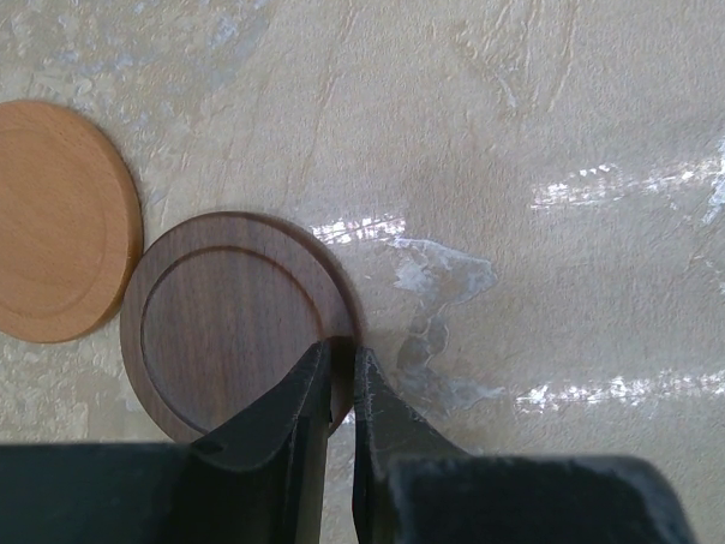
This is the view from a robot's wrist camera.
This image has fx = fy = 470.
How far away from the viewer does the plain orange coaster at (43,221) sit, in meters? Roughly is fine. Tell me briefly.
Depth: 0.17 metres.
i need the depth for the dark brown coaster at (234,323)
Report lengths in meters. Roughly is fine. Tell me briefly.
Roughly 0.16 metres.
Checking: how far is the dark brown coaster at (234,323) from the plain orange coaster at (43,221), in meters? Roughly is fine. Tell me briefly.
Somewhere around 0.08 metres.
How much distance separates the camera from point (555,299), in meters? Roughly is fine. Tell me briefly.
Estimated at 0.14 metres.
